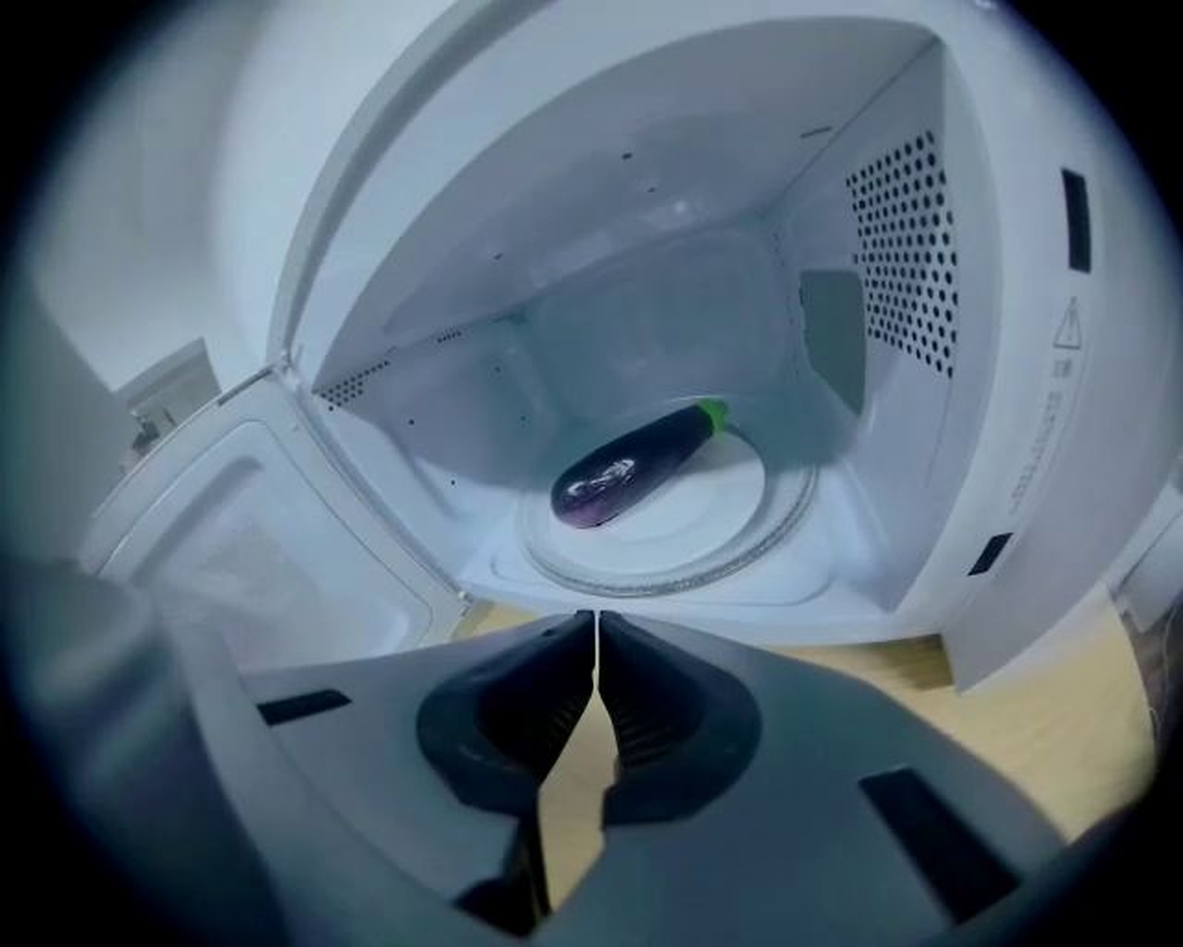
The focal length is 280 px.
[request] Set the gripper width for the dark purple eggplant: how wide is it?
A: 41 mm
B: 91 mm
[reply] A
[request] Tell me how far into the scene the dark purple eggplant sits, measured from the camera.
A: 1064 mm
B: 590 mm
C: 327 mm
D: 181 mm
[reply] D
